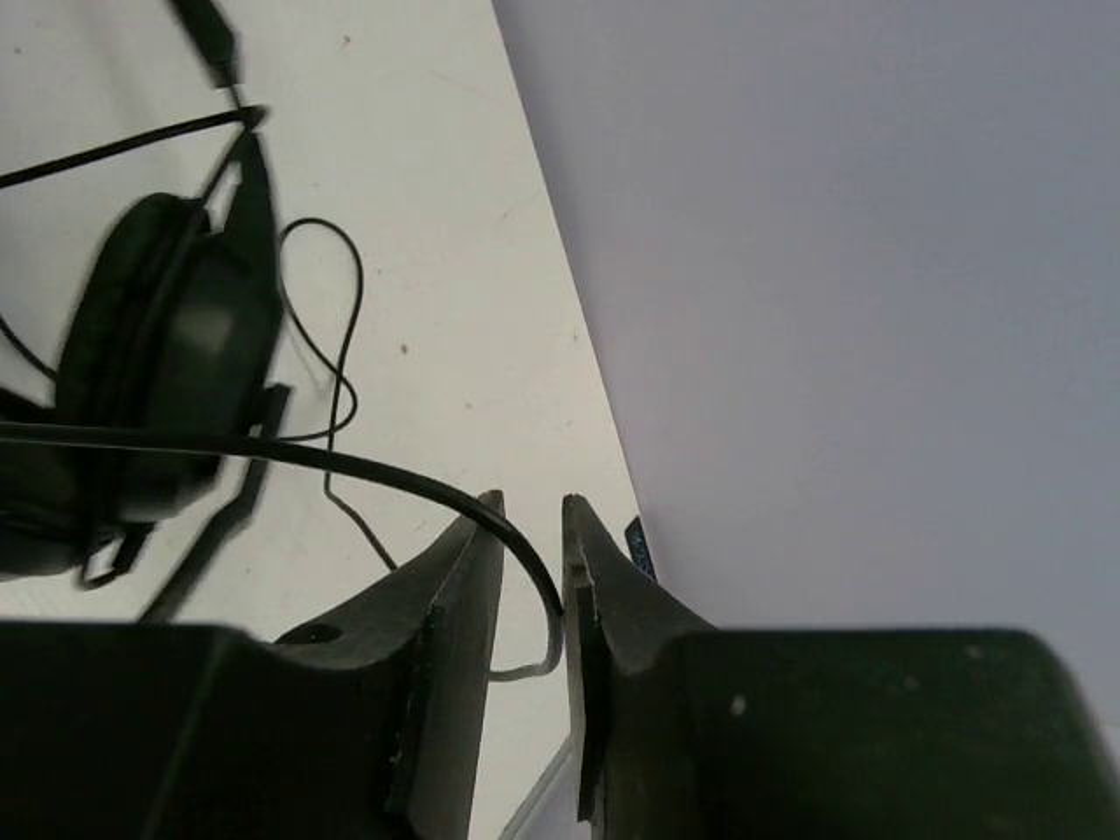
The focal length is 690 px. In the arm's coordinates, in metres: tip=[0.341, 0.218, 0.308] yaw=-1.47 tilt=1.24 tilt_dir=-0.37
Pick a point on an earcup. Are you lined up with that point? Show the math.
Earcup: pixel (167, 350)
Where the gripper would land if lowered vertically: (62, 503)
Error right in the picture ≈ -0.038 m, after correcting for the viewing angle (in raw pixels, the point is right of the landing spot)
Error up in the picture ≈ 0.040 m
Picture right, in the arm's axes = (cos(yaw), sin(yaw)) = (cos(-1.47), sin(-1.47)) = (0.101, -0.995)
Picture up, in the arm's axes = (-sin(yaw), cos(yaw)) = (0.995, 0.101)
Move = error right × picture right + error up × picture up = -0.038 × (0.101, -0.995) + 0.040 × (0.995, 0.101) = (0.036, 0.042) m
Target = tip + move = (0.341, 0.218) + (0.036, 0.042) = (0.377, 0.260) m
Distance to move = √(0.036² + 0.042²) = 0.055 m
Lined up (within 0.02 m)? 0.055 ≥ 0.02, so no
